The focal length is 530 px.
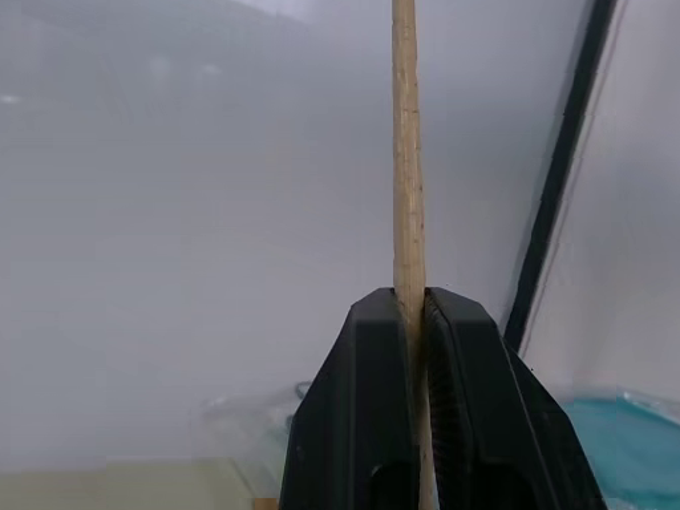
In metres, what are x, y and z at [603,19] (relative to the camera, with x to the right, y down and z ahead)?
(0.347, -0.311, 0.675)

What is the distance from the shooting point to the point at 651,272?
0.798 m

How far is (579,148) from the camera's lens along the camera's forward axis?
0.732 m

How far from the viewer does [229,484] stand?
499 millimetres

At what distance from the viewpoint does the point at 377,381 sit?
0.066m

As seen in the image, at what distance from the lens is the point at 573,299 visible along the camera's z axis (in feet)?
2.571

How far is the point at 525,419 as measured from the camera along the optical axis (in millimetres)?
63

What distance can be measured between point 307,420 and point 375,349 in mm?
13

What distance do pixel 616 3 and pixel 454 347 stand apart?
76.5 cm

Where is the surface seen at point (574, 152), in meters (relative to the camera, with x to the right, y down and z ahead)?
(0.335, -0.147, 0.735)

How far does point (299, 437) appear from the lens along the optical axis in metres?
0.064

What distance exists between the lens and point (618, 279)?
790 mm

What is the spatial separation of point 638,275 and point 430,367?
2.777ft

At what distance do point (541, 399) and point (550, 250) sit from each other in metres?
0.758
